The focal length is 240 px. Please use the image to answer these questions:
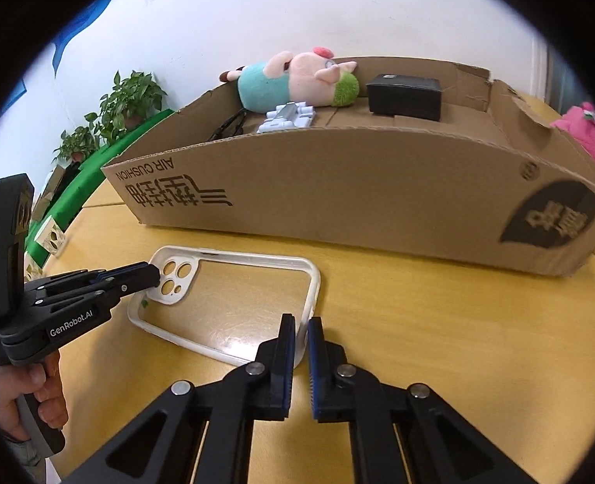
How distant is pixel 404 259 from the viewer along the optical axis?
0.143 m

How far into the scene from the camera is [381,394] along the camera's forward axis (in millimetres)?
61

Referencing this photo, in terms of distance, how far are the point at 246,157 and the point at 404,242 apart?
0.102 metres

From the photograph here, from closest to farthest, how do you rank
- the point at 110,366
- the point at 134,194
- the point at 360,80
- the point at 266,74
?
the point at 110,366 → the point at 134,194 → the point at 266,74 → the point at 360,80

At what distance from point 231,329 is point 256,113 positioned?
14.34 inches

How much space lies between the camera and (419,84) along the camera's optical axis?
235mm

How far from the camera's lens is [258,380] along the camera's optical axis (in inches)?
2.81

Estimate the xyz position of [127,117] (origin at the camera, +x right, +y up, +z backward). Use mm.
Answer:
(-834, 635, -838)

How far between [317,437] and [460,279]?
12.4cm

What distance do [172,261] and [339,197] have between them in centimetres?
15.4

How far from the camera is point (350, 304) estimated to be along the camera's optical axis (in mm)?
133

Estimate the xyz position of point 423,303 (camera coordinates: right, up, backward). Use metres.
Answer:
(0.073, -0.034, -0.122)

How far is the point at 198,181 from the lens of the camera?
0.148 metres

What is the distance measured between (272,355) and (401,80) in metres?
0.360

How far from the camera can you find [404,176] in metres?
0.098

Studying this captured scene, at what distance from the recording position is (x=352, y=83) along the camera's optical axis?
0.955 feet

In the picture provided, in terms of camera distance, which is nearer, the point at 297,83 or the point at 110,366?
the point at 110,366

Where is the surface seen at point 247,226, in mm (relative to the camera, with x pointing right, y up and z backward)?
(-37, 12, -174)

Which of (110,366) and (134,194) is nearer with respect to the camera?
(110,366)

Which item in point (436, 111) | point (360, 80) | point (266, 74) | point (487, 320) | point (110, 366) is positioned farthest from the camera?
point (360, 80)

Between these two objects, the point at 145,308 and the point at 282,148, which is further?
the point at 145,308

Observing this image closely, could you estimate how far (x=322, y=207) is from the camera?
0.134 meters

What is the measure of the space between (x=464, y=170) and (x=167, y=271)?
0.722ft
